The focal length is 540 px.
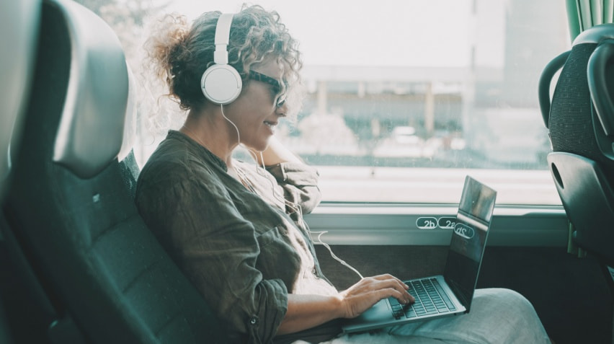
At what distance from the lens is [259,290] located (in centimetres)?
102

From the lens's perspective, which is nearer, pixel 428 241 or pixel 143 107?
pixel 143 107

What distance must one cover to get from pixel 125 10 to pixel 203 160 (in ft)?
2.74

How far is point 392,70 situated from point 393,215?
488mm

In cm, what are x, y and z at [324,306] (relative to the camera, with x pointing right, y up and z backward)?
(4, -28, -111)

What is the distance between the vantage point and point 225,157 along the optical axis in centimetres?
128

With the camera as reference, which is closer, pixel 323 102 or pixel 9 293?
pixel 9 293

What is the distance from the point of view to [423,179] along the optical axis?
189 centimetres

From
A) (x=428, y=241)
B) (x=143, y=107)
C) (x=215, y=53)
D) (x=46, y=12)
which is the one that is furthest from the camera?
(x=428, y=241)

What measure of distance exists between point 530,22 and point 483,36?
0.54 feet

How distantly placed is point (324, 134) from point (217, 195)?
33.7 inches

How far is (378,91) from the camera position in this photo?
6.02 feet

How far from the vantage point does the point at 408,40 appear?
1.80 m

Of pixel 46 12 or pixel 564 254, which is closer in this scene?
pixel 46 12

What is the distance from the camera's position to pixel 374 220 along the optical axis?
1786mm

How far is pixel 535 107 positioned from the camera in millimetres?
1852

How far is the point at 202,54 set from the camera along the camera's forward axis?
1.21 meters

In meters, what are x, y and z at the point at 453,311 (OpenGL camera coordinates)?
(0.33, -0.31, -1.22)

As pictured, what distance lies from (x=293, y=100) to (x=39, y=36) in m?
0.79

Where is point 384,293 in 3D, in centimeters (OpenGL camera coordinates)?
(17, -26, -117)

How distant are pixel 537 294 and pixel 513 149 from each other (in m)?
0.50

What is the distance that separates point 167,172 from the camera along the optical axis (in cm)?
104

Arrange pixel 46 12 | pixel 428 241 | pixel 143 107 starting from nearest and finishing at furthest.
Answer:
1. pixel 46 12
2. pixel 143 107
3. pixel 428 241
